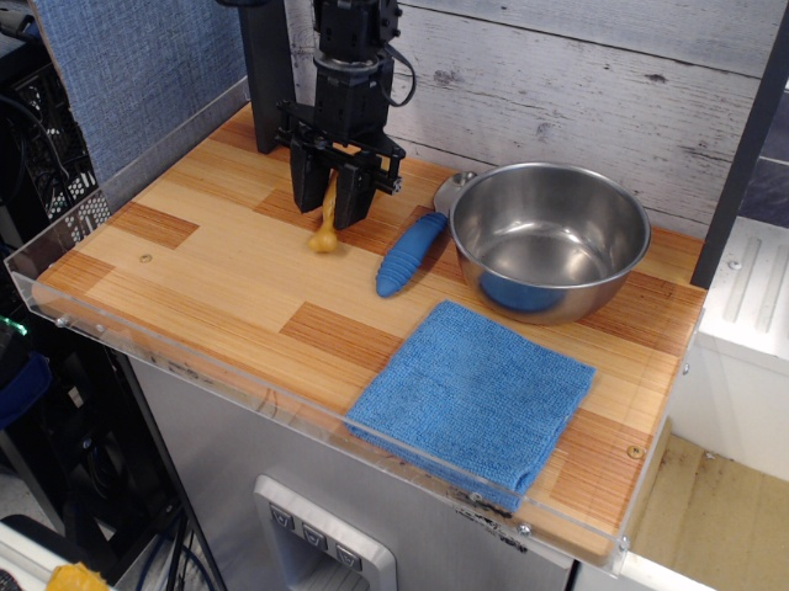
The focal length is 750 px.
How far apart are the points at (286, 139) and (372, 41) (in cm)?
9.8
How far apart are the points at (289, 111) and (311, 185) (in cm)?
5.2
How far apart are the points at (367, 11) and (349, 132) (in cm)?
7.4
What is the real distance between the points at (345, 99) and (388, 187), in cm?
6.1
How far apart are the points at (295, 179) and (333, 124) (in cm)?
5.4
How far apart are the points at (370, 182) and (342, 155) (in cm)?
2.8
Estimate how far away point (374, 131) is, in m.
0.49
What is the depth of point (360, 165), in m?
0.47
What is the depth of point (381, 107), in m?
0.49
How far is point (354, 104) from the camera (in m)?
0.46
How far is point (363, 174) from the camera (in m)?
0.48
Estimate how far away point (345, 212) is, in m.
0.49
